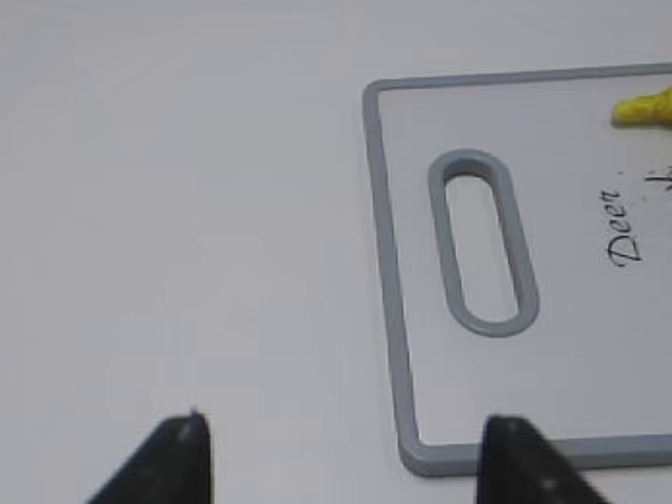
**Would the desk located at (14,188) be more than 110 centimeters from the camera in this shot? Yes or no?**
no

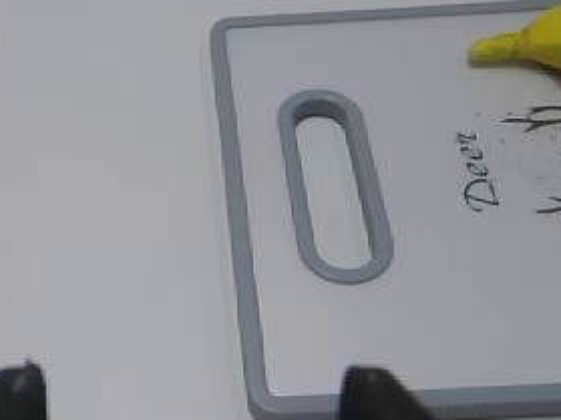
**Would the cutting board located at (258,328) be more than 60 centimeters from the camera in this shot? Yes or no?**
no

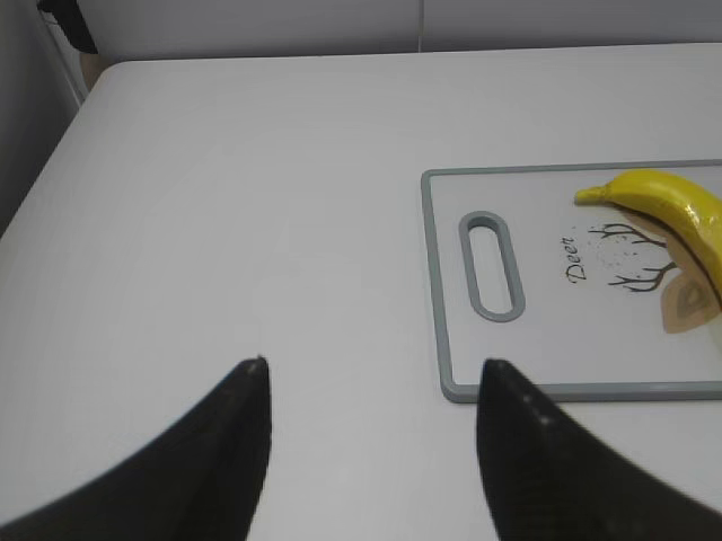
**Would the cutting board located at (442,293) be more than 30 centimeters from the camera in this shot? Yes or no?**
yes

